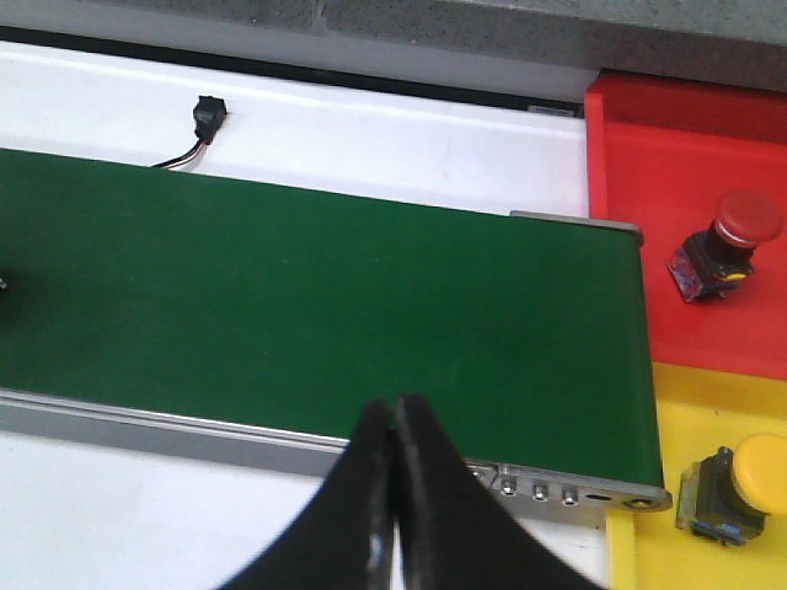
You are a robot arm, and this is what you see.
Answer down or up: on screen, which way is the red tray at (673, 144) from the yellow tray at (708, 408)?
Answer:
up
Which vertical direction, in this photo, should the gripper move to close the distance between itself and the yellow button at (760, 455)?
Answer:
down
If the robot picked up the yellow button at (760, 455) and carried it to the red tray at (673, 144), would that object end up farther from the camera or closer to it than where it started?
Answer:
farther
What should the robot do to move the yellow tray at (708, 408) to where the red button at (750, 218) is? Give the distances along the camera's left/right, up/down and forward/back. Give it in cm.
Answer:
right: 1.8; up: 11.1; back: 1.1
Is the red tray at (673, 144) to be moved right or left in the image to line up with the gripper, which stays still?
Answer:
left
